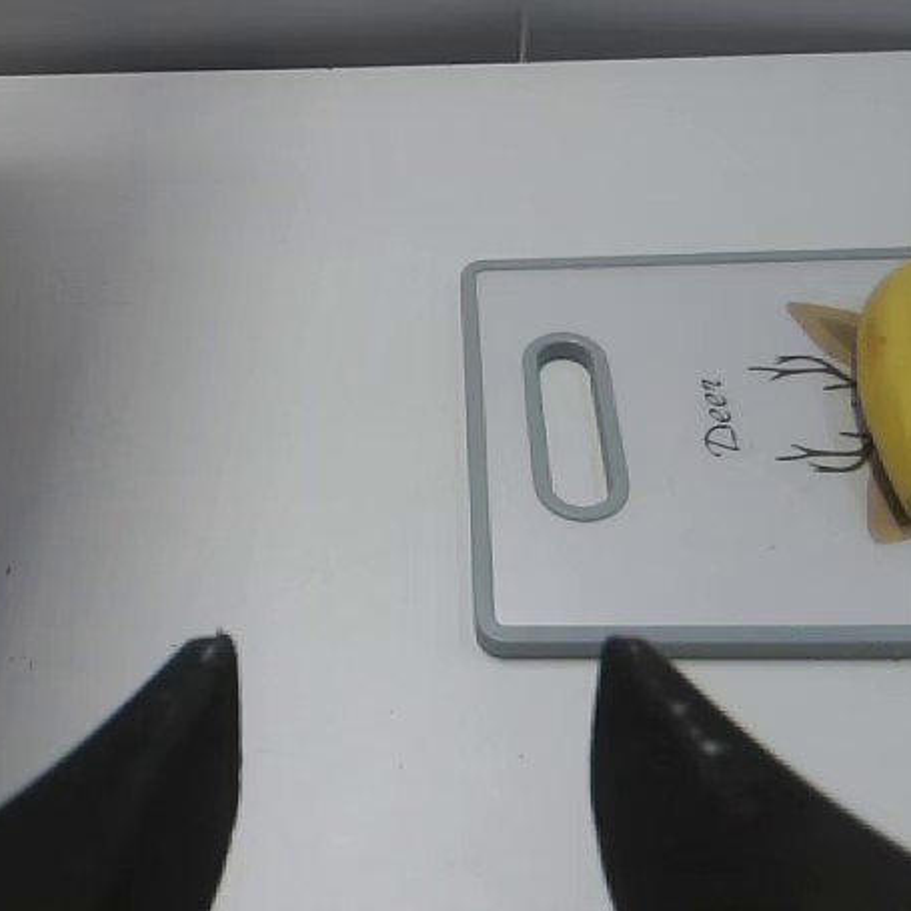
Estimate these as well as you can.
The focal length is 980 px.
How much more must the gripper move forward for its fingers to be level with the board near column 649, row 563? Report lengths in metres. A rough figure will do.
About 0.26 m along the axis.
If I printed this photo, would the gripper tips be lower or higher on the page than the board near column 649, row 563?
The gripper tips are lower in the photo.
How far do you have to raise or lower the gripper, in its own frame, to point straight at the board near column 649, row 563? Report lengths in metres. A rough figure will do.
The gripper should go 0.11 m down.
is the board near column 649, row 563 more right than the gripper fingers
yes
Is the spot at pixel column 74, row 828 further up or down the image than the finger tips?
In the image, the spot at pixel column 74, row 828 appears further down.
